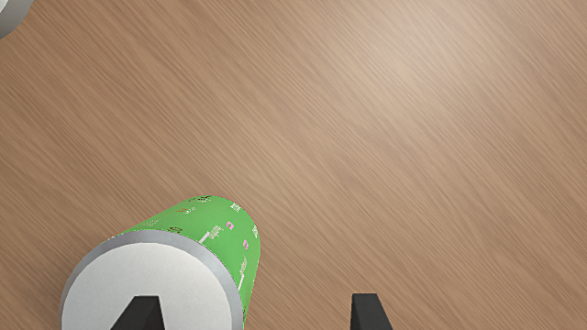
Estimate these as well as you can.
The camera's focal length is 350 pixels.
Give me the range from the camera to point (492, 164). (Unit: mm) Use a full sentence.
The range from the camera to point (492, 164) is 248 mm.
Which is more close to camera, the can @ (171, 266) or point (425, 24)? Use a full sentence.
Checking the can @ (171, 266) against point (425, 24), the one with less depth is the can @ (171, 266).
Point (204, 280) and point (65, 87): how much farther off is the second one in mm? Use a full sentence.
Point (65, 87) is more remote from the camera than point (204, 280) by 102 mm.
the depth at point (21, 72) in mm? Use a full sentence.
The image puts point (21, 72) at a depth of 236 mm.
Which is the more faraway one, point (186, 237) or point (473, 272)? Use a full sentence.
Between point (186, 237) and point (473, 272), the greater distance from the camera belongs to point (473, 272).
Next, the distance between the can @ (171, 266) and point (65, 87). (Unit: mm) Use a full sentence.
distance from the can @ (171, 266) to point (65, 87) is roughly 176 mm
